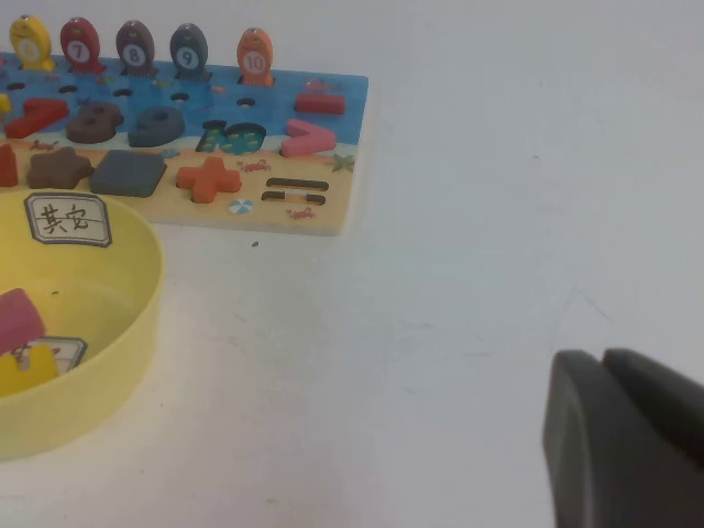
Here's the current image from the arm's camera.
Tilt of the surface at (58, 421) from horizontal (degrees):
75
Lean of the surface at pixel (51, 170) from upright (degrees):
85
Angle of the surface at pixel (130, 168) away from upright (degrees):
89
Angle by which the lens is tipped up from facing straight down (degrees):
48
